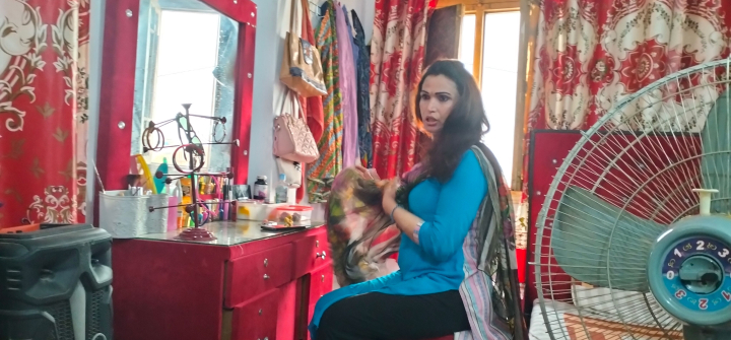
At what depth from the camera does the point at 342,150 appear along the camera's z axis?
272 cm

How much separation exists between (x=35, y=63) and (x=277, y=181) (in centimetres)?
125

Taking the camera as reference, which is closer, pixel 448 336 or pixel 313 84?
pixel 448 336

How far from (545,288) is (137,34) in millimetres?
1419

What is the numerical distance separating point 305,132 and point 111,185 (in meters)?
0.97

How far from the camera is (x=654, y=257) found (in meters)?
0.72

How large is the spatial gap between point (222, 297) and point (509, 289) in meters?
0.73

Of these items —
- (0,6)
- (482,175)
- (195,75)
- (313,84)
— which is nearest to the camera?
(0,6)

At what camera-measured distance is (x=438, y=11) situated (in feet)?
9.77

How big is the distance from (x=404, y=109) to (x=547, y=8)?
878 mm

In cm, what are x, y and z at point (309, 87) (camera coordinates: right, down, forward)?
(-24, -35, 226)

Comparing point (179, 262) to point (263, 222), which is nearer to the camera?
point (179, 262)

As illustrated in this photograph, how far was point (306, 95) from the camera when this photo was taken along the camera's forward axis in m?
2.36

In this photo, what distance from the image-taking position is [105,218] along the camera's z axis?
4.62 feet

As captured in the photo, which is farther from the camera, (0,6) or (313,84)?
(313,84)

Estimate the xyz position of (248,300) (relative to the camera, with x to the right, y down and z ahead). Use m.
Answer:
(-0.32, 0.36, 1.48)

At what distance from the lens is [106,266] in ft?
3.43

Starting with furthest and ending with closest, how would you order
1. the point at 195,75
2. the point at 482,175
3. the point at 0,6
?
the point at 195,75 → the point at 482,175 → the point at 0,6

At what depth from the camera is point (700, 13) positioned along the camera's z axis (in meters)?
2.28

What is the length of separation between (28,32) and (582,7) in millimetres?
2236

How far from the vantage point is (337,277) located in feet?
4.99

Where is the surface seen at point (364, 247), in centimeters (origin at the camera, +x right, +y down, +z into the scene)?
(0, 22, 152)

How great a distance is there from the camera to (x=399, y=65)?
2.91 metres
